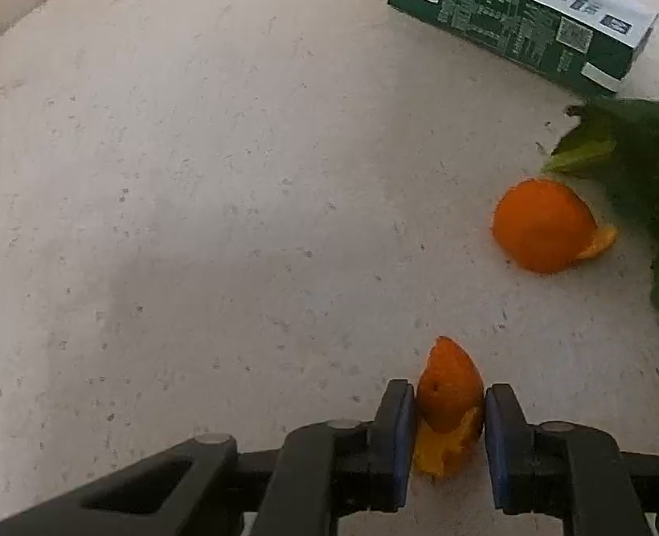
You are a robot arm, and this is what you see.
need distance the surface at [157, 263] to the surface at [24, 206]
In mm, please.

64

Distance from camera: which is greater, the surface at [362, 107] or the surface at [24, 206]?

surface at [362, 107]

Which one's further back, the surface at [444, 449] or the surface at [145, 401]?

surface at [145, 401]

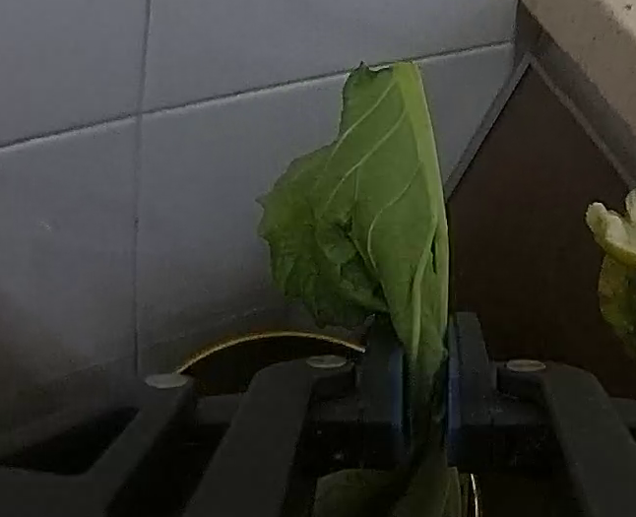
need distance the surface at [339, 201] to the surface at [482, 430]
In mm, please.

70

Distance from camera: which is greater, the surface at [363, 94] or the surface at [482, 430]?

surface at [363, 94]

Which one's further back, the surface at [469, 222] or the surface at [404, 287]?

surface at [469, 222]

